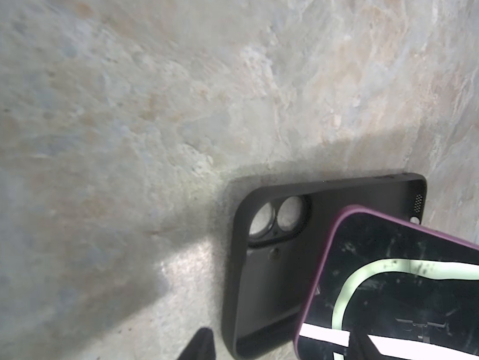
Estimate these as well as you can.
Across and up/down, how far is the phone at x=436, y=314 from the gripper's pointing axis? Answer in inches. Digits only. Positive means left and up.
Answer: (-2.8, -0.9)
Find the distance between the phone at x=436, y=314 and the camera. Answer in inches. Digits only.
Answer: 5.1
